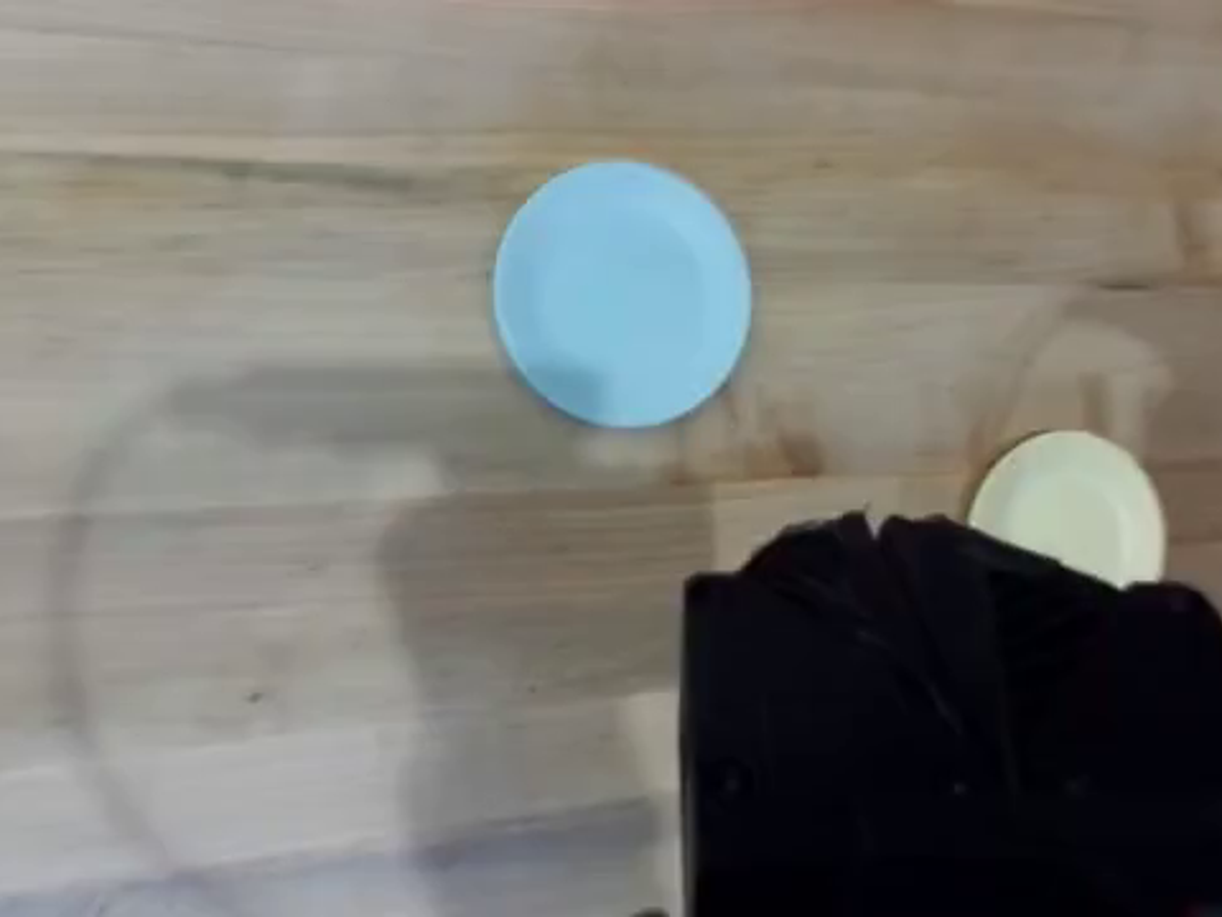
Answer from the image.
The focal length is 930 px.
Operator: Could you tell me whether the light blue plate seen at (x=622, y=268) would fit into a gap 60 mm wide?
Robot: nope
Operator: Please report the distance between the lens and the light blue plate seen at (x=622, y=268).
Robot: 40.9 cm
